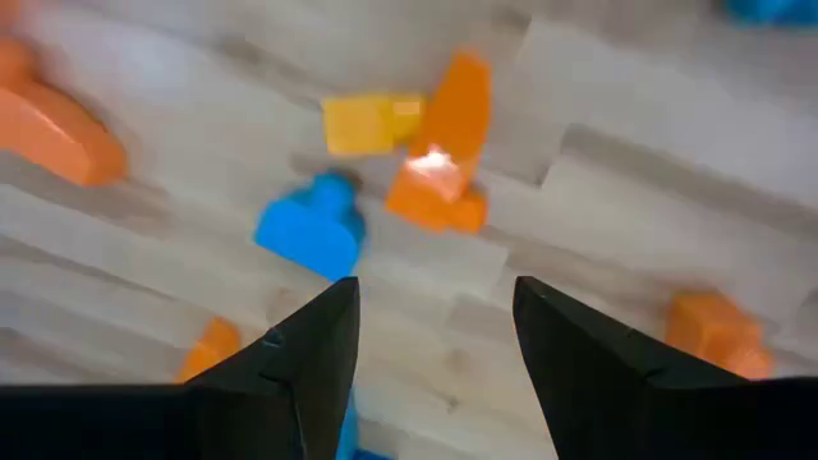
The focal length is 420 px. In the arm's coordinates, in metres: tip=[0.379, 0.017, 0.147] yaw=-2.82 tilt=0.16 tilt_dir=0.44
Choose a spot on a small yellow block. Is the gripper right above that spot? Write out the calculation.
Small yellow block: at (371, 120)
Spot straight below the gripper: (465, 172)
Error right in the picture ≈ -0.053 m
Error up in the picture ≈ 0.027 m
Picture right, in the arm's axes = (cos(yaw), sin(yaw)) = (cos(-2.82), sin(-2.82)) = (-0.949, -0.316)
Picture up, in the arm's axes = (-sin(yaw), cos(yaw)) = (0.316, -0.949)
Move = error right * picture right + error up * picture up = -0.053 * (-0.949, -0.316) + 0.027 * (0.316, -0.949) = (0.059, -0.009) m
Goal = tip + move = (0.379, 0.017) + (0.059, -0.009) = (0.438, 0.008) m
Distance to move = sqrt(0.059^2 + (-0.009)^2) = 0.060 m
Lined up (within 0.02 m)? 0.060 >= 0.02, so no
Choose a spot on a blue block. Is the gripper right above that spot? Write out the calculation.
Blue block: at (311, 230)
Spot straight below the gripper: (465, 172)
Error right in the picture ≈ -0.092 m
Error up in the picture ≈ -0.039 m
Picture right, in the arm's axes = (cos(yaw), sin(yaw)) = (cos(-2.82), sin(-2.82)) = (-0.949, -0.316)
Picture up, in the arm's axes = (-sin(yaw), cos(yaw)) = (0.316, -0.949)
Move = error right * picture right + error up * picture up = -0.092 * (-0.949, -0.316) + (-0.039) * (0.316, -0.949) = (0.075, 0.066) m
Goal = tip + move = (0.379, 0.017) + (0.075, 0.066) = (0.454, 0.083) m
Distance to move = sqrt(0.075^2 + 0.066^2) = 0.100 m
Lined up (within 0.02 m)? 0.100 >= 0.02, so no
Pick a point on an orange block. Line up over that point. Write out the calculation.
Orange block: at (53, 133)
Spot straight below the gripper: (465, 172)
Error right in the picture ≈ -0.252 m
Error up in the picture ≈ 0.016 m
Picture right, in the arm's axes = (cos(yaw), sin(yaw)) = (cos(-2.82), sin(-2.82)) = (-0.949, -0.316)
Picture up, in the arm's axes = (-sin(yaw), cos(yaw)) = (0.316, -0.949)
Move = error right * picture right + error up * picture up = -0.252 * (-0.949, -0.316) + 0.016 * (0.316, -0.949) = (0.244, 0.064) m
Goal = tip + move = (0.379, 0.017) + (0.244, 0.064) = (0.623, 0.081) m
Distance to move = sqrt(0.244^2 + 0.064^2) = 0.252 m
Lined up before the move (within 0.02 m)? 0.252 >= 0.02, so no
